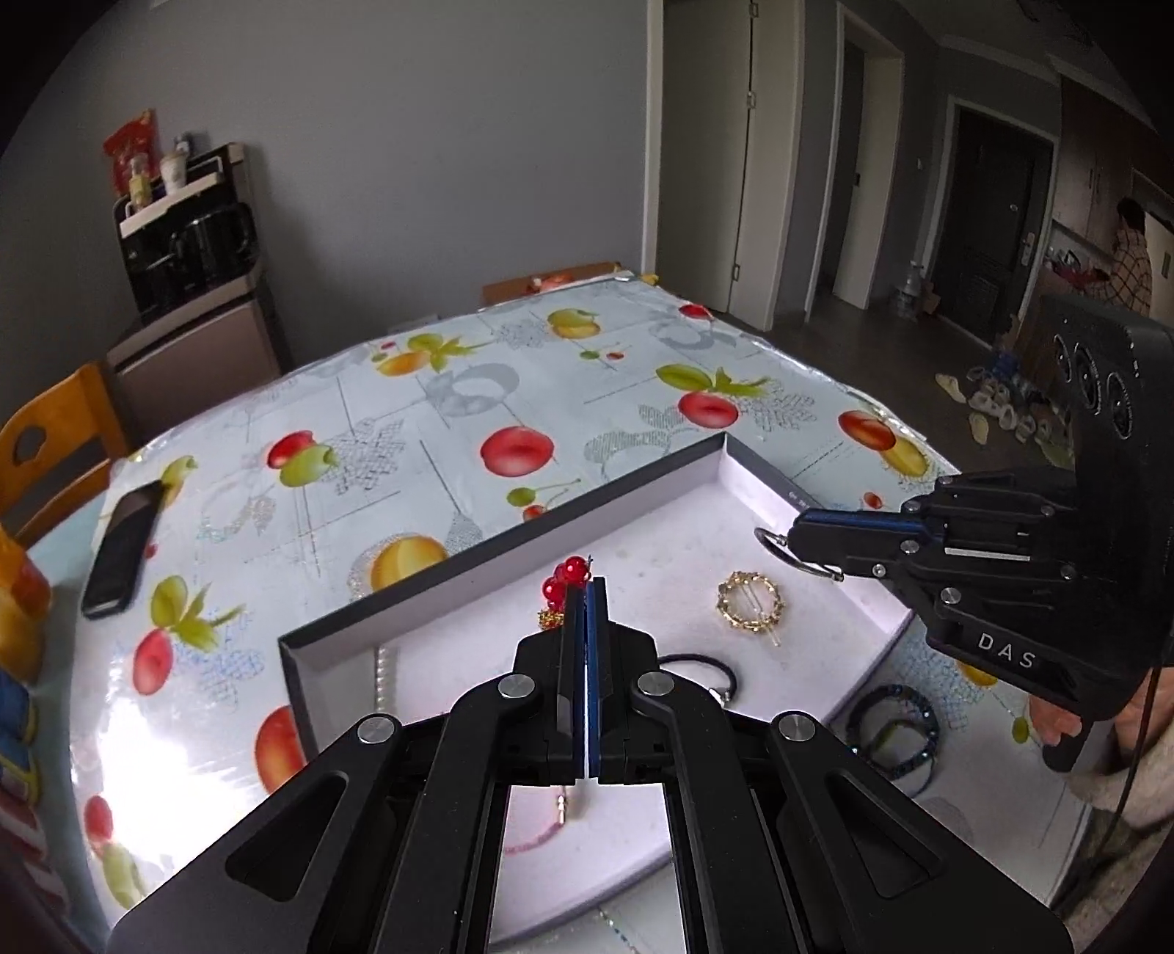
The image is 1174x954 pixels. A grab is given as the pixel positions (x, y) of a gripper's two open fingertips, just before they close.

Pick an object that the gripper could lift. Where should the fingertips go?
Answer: [[702, 581], [794, 628]]

